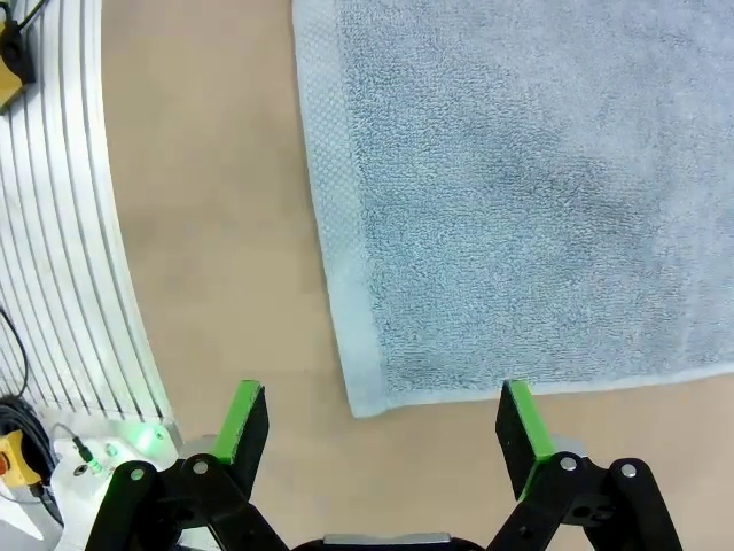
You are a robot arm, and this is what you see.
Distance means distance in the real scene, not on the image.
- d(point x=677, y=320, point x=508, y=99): 135 mm
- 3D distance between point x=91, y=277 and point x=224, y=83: 298 mm
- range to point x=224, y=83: 145 mm
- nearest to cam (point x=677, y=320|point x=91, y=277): point x=677, y=320
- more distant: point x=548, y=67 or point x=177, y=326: point x=177, y=326
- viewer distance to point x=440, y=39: 135 mm
